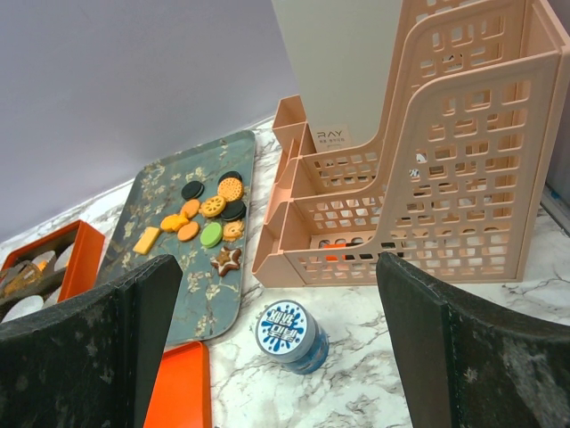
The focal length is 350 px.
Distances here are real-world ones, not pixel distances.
The distance of pixel column 248, row 257 from pixel column 448, row 68 is about 37.5cm.
Measured from the camera, pixel column 240, row 306 is 49.8cm away.
In camera coordinates, pixel column 448, row 68 has a depth of 28.3cm.
Between pixel column 368, row 387 and pixel column 452, row 81, the nearer to the camera turns out to be pixel column 452, row 81.
